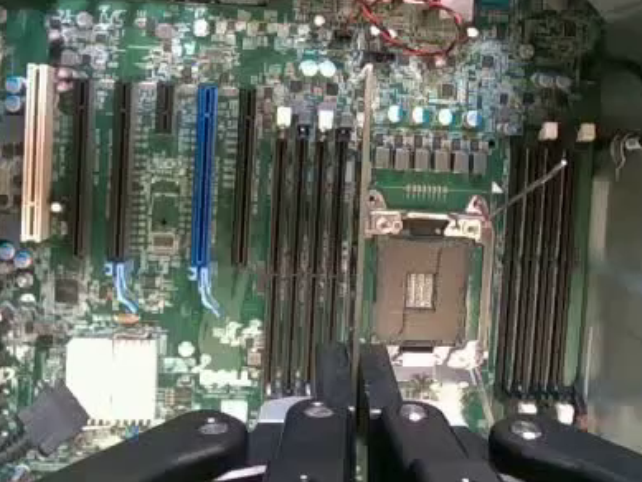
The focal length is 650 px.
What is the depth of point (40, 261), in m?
0.326
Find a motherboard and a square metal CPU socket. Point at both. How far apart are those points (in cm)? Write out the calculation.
Motherboard: pixel (218, 192), depth ≈ 33.2 cm
Square metal CPU socket: pixel (423, 274), depth ≈ 34.3 cm
Difference in the image plane ≈ 11.5 cm
Depth difference = 34.3 - 33.2 = 1.1 cm
Total distance = √(difference in the image plane² + depth difference²) = √(11.5² + 1.1²) = 11.6 cm
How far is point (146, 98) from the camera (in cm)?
32.7
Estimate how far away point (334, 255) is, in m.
0.337
